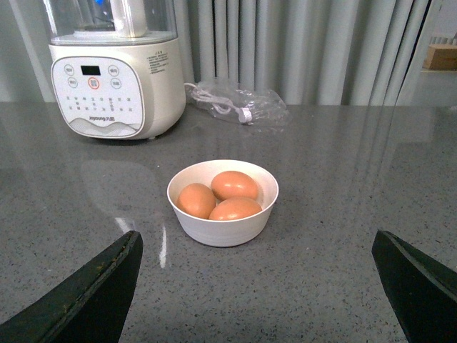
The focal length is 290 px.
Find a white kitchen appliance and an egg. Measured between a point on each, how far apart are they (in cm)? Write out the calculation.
White kitchen appliance: at (116, 69), depth: about 42.9 cm
Egg: at (237, 207), depth: about 28.0 cm
Gap in the image plane: about 26.2 cm
Depth gap = 42.9 - 28.0 = 14.9 cm
Total distance = sqrt(gap in the image plane^2 + depth gap^2) = sqrt(26.2^2 + 14.9^2) = 30.1 cm
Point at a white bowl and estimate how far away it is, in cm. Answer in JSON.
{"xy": [210, 232], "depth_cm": 27.3}
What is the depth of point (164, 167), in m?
0.44
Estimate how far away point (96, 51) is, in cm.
42.2
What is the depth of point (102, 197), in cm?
37.3
